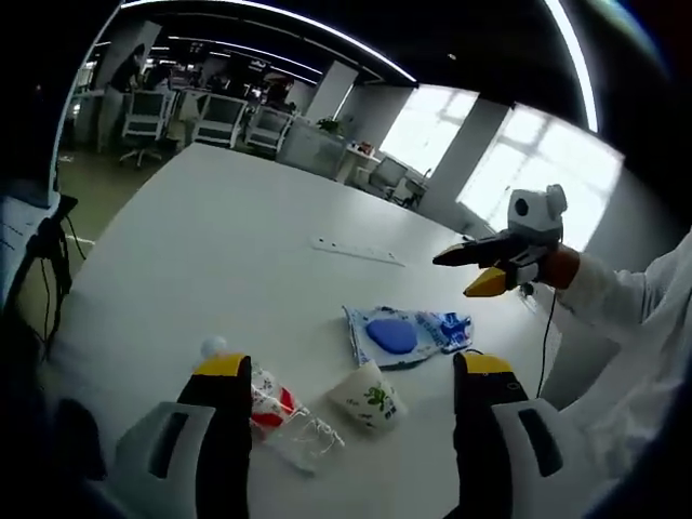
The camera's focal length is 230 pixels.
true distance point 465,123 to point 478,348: 3.446 meters.
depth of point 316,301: 0.380 meters.
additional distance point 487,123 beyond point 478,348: 1.917 meters.
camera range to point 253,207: 0.528 meters.
